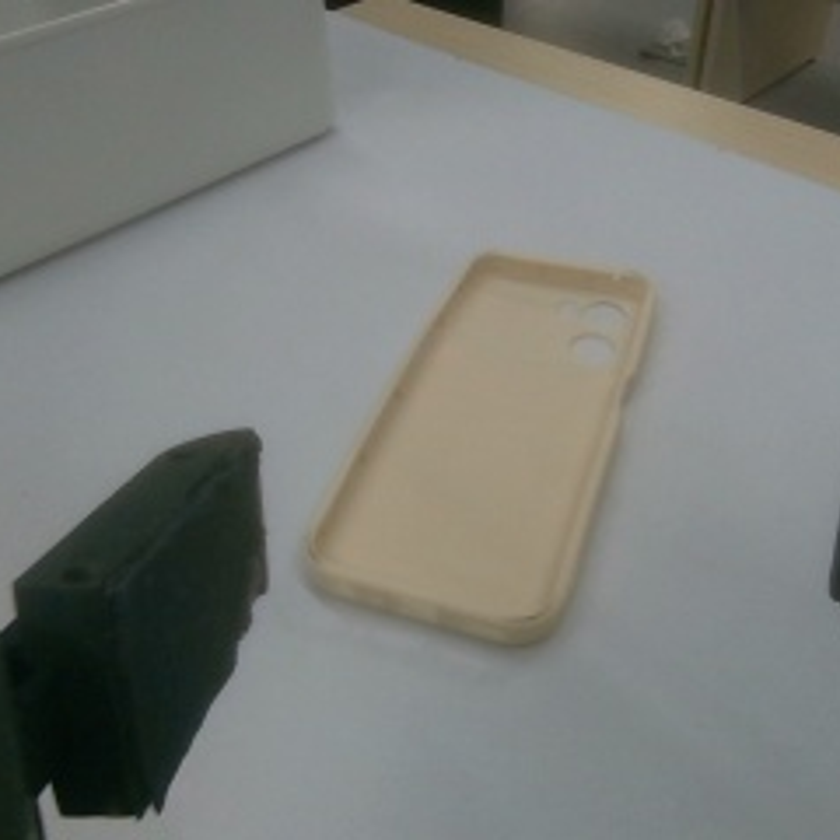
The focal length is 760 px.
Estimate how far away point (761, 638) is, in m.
0.212
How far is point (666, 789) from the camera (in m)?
0.187
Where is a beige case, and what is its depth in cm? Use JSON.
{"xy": [449, 526], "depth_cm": 24.2}
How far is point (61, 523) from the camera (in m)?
0.250
